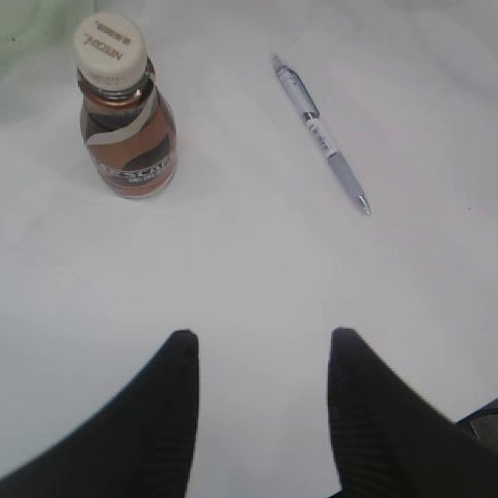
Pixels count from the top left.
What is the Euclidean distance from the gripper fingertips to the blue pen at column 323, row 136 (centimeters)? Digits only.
31.5

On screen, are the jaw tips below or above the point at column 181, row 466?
above

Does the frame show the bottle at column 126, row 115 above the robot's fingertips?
yes

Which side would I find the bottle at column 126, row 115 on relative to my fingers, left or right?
left

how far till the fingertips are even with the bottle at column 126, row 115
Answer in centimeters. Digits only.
17.4

